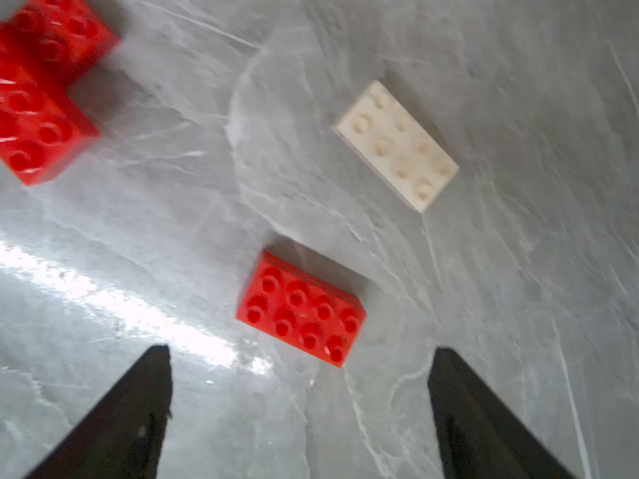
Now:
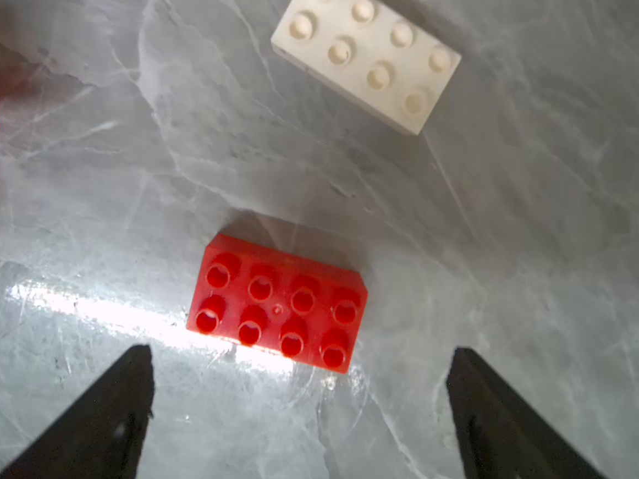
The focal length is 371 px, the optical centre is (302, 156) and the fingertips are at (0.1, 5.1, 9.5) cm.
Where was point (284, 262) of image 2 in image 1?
[312, 282]
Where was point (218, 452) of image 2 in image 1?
[227, 413]
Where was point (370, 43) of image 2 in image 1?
[403, 146]
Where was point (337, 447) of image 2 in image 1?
[316, 421]
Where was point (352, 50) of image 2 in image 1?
[391, 148]
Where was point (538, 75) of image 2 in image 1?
[503, 184]
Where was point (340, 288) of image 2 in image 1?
[349, 308]
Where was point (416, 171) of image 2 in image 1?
[410, 233]
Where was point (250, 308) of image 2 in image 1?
[284, 311]
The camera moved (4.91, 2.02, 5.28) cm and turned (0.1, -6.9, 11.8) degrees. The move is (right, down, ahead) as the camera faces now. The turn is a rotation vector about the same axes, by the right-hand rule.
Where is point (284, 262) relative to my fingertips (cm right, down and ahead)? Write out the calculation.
Same point in image 1: (312, 282)
Lens distortion: small
Corrected for the turn = (312, 282) rotated by (-0.1, 6.9, -11.8) degrees = (383, 275)
Disparity in x = 383 - 284 = 99 px
Pixels from centre = 383 - 302 = 81 px
Depth = (focal length · move right - pixels from centre · move ahead) / disparity = (371 · 4.91 - 81 · 5.28) / 99 = (1821.61 - 427.68) / 99 = 1393.93 / 99 = 14.1 cm
Right of the camera ≈ -0.7 cm
Down from the camera ≈ 3.7 cm
From the fingertips = (right, down, depth) - fingertips = (-0.7, 3.7, 14.1) - (0.1, 5.1, 9.5) = (-0.8, -1.4, 4.6) cm
Between the fingers? no
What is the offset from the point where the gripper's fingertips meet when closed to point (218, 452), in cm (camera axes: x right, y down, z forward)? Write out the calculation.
Same point in image 1: (227, 413)
Lens distortion: small
Corrected for the turn = (227, 413) rotated by (-0.1, 6.9, -11.8) degrees = (326, 417)
Disparity in x = 326 - 218 = 108 px
Pixels from centre = 326 - 302 = 24 px
Depth = (focal length · move right - pixels from centre · move ahead) / disparity = (371 · 4.91 - 24 · 5.28) / 108 = (1821.61 - 126.72) / 108 = 1694.89 / 108 = 15.7 cm
Right of the camera ≈ -3.5 cm
Down from the camera ≈ 11.7 cm
From the fingertips = (right, down, depth) - fingertips = (-3.5, 11.7, 15.7) - (0.1, 5.1, 9.5) = (-3.6, 6.6, 6.2) cm
Between the fingers? no
